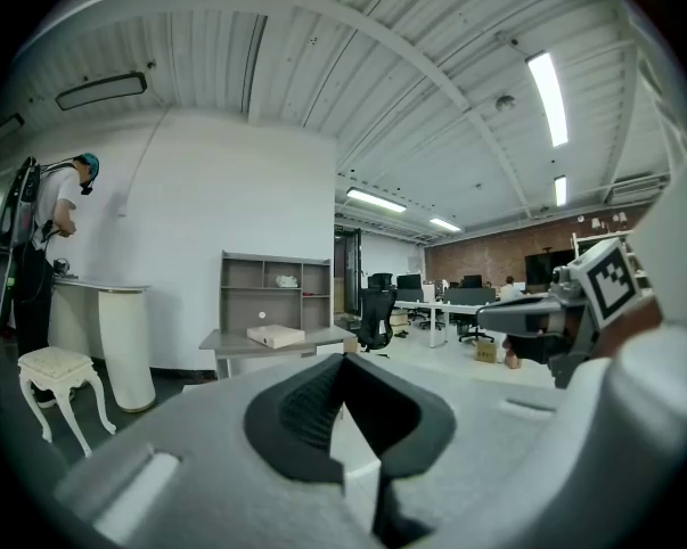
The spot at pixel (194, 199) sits 107 cm from the camera.
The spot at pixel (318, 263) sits 148 cm from the camera.
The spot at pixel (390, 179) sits 264 cm from the camera.
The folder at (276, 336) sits 94 cm from the camera.
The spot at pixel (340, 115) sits 146 cm from the camera.
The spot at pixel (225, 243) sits 120 cm from the camera.
